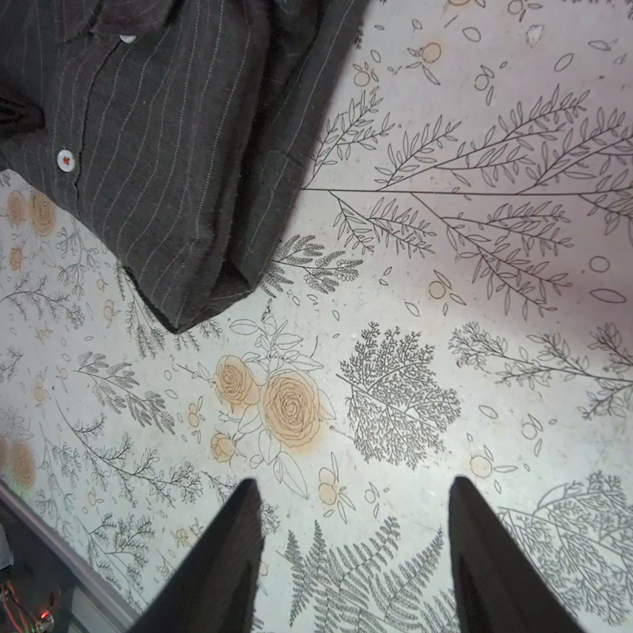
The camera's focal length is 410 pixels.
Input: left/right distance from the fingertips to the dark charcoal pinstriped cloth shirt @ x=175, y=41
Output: 0.092 meters to the left
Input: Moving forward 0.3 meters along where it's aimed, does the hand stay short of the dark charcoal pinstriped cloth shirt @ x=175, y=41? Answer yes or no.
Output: no
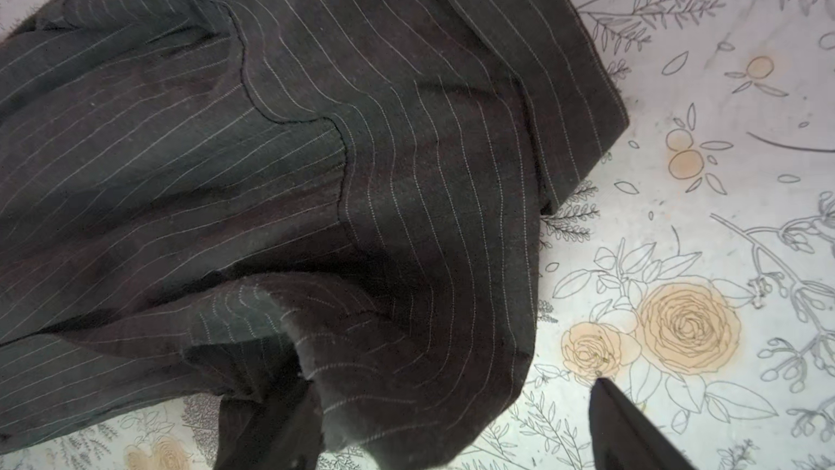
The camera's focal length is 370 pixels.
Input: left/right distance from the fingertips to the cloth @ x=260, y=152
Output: 0.109 meters to the left
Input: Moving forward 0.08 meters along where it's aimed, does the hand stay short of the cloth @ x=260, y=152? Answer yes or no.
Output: yes
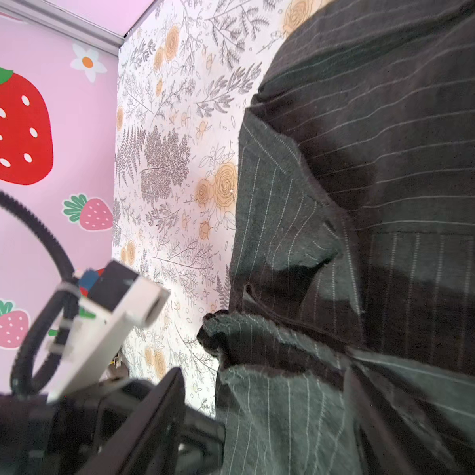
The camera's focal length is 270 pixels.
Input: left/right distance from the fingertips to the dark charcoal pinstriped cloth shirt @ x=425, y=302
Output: 0.076 meters to the right
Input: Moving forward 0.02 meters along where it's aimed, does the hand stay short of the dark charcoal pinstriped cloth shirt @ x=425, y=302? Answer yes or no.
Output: yes
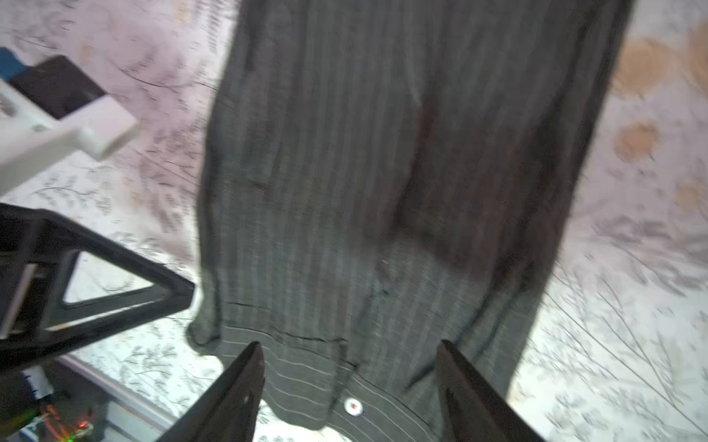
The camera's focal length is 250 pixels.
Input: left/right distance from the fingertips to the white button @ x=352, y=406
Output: 0.003 meters to the right
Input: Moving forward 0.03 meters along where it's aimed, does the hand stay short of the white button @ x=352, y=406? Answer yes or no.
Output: yes
